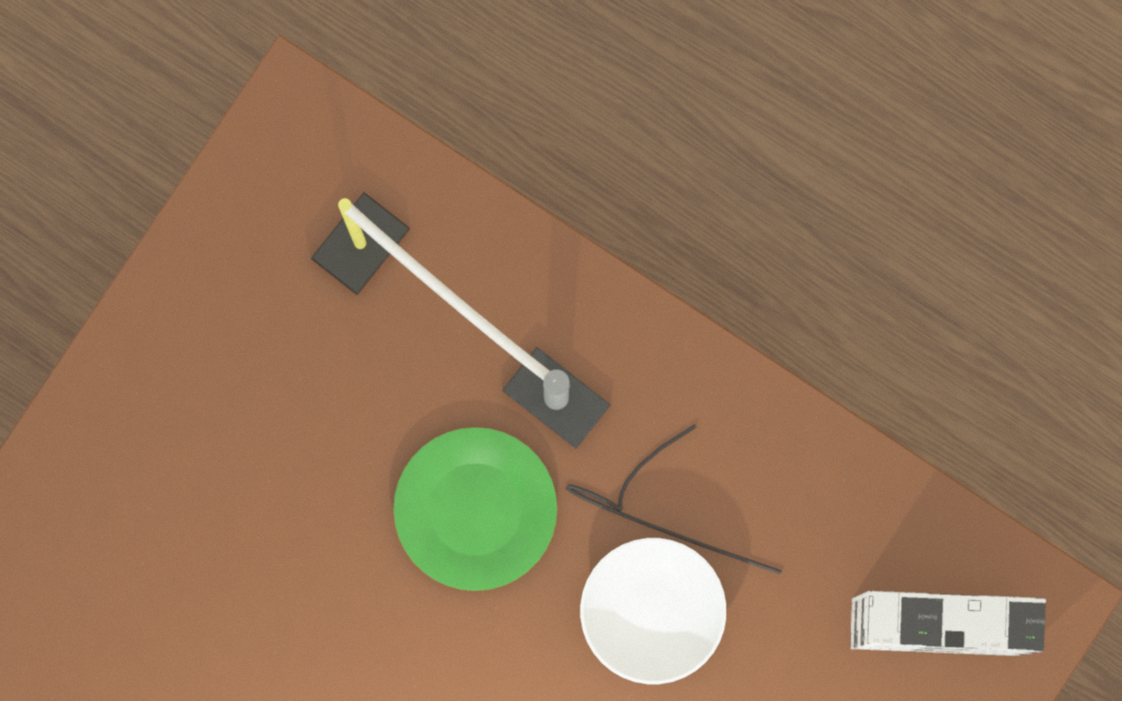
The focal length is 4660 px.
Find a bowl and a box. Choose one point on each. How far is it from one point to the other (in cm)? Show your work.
Bowl: at (653, 611), depth ≈ 530.8 cm
Box: at (948, 623), depth ≈ 502.1 cm
Gap across the image ≈ 31.2 cm
Depth gap = 530.8 − 502.1 = 28.7 cm
Distance = √(gap across the image² + depth gap²) = √(31.2² + 28.7²) = 42.4 cm
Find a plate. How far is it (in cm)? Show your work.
Pixel: (475, 509)
Edge pixels: (418, 452), (532, 566)
Span in pixels = √((532 − 418)² + (566 − 452)²) = 161 px
Actual span ≈ 18.5 cm
Depth = focal length × actual span / span in pixels = 4660 × 18.5 / 161 = 535.5 cm
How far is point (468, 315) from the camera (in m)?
5.080
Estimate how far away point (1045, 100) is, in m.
6.277
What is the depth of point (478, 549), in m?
5.314
